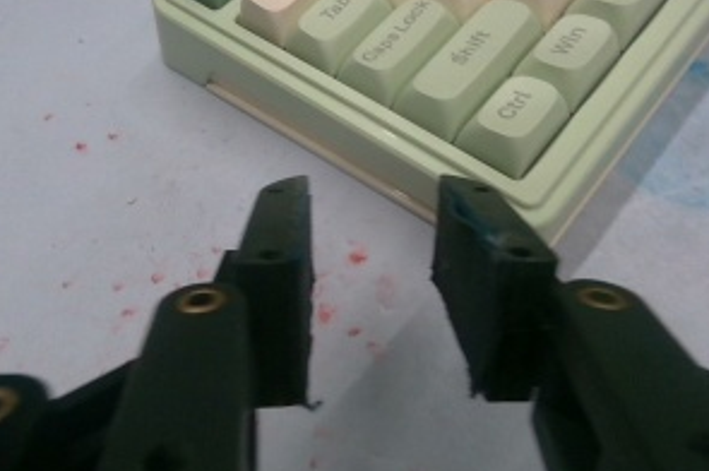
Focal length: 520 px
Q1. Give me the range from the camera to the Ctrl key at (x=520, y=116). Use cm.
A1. 11.7 cm.

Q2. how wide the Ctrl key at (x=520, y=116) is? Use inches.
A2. 0.9 in.

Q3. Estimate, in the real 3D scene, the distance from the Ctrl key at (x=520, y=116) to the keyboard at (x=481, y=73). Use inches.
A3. 0.6 in.

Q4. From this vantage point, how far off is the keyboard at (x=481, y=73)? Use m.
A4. 0.124 m.

